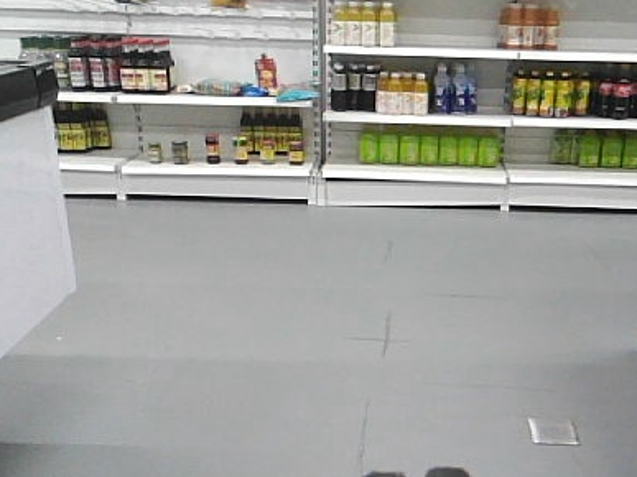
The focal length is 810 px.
### Is the shelf bottles small enough across to fit a 0.1 m opening? Answer in JSON.
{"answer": false}

